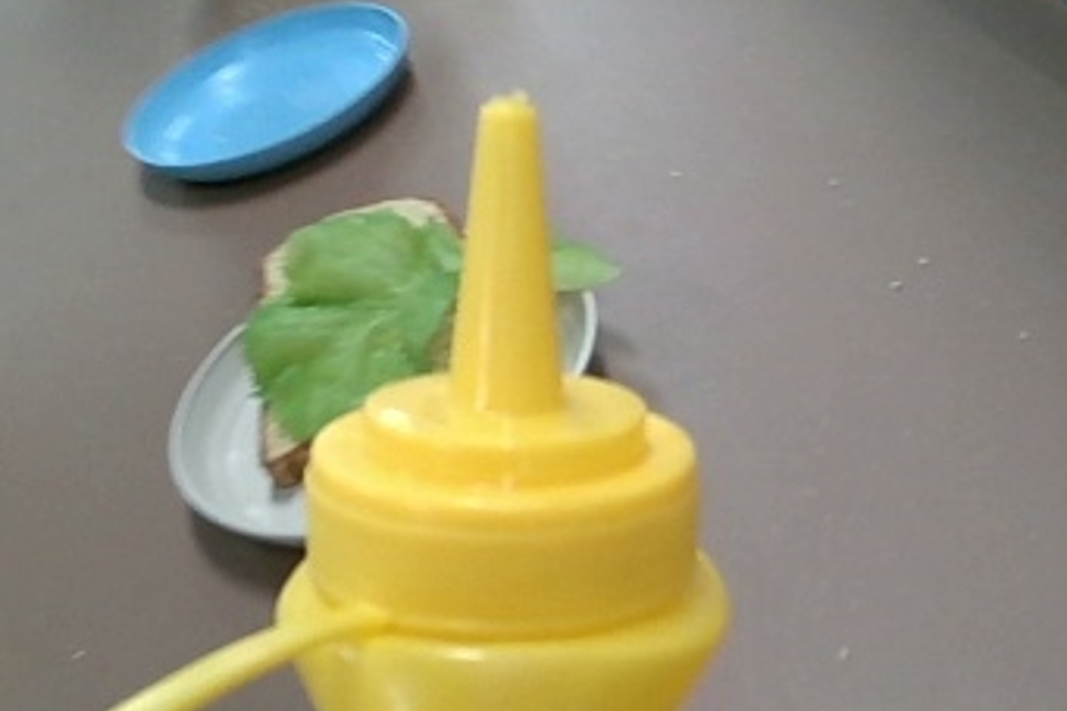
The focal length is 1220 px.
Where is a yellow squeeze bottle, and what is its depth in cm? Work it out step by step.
Pixel: (502, 505)
Endpoints: (320, 708), (721, 588)
Span in the image = sqrt((721 - 320)^2 + (708 - 588)^2) = 419 px
Physical span ≈ 4.0 cm
Distance = focal length * physical span / span in the image = 1220 * 4.0 / 419 = 11.6 cm
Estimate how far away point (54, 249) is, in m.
0.770
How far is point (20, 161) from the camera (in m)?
0.893
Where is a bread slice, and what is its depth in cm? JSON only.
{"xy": [276, 461], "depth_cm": 52.0}
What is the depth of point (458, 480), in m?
0.110
